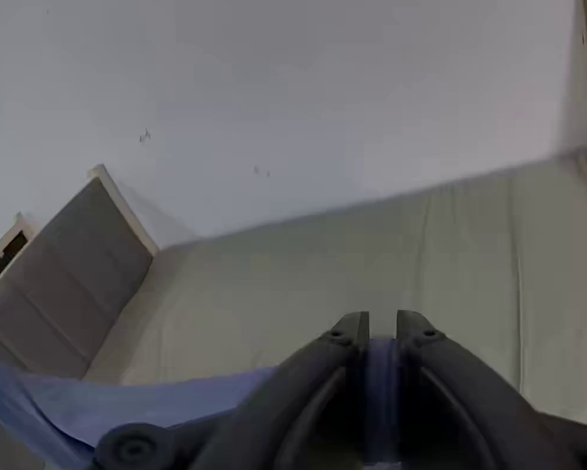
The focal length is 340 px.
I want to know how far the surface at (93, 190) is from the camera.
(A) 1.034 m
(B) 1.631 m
A

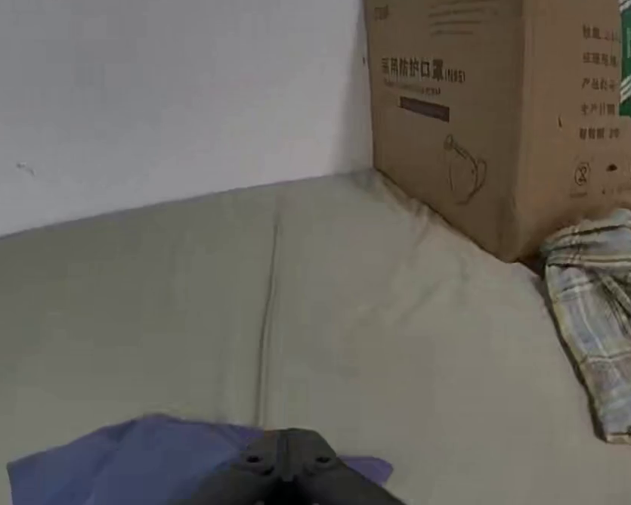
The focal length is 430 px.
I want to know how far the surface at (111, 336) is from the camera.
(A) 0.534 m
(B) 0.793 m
A

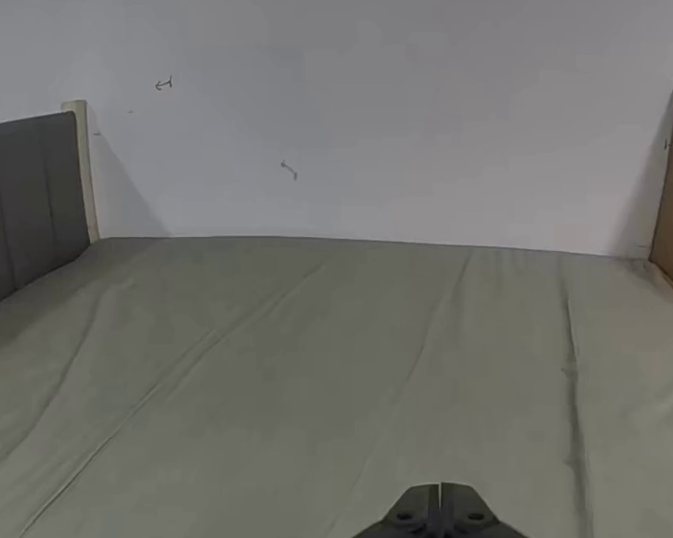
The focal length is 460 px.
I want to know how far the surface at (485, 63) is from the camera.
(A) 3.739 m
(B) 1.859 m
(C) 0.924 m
C

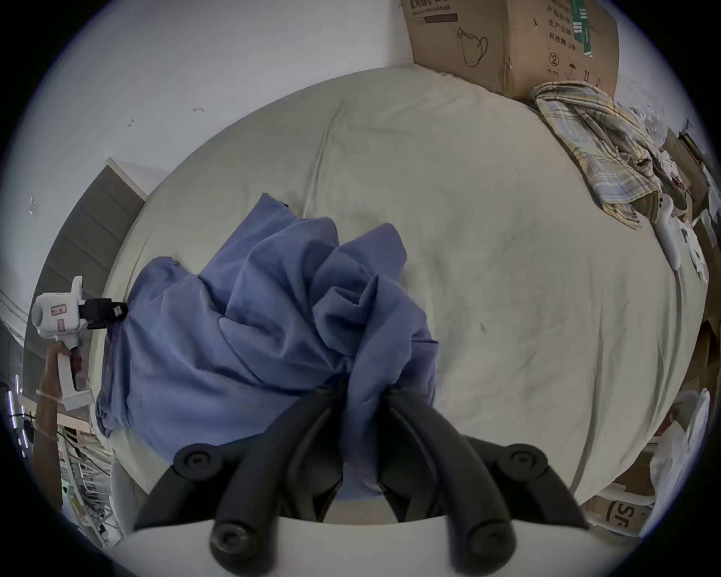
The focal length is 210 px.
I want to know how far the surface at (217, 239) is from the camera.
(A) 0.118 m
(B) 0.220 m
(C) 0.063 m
B

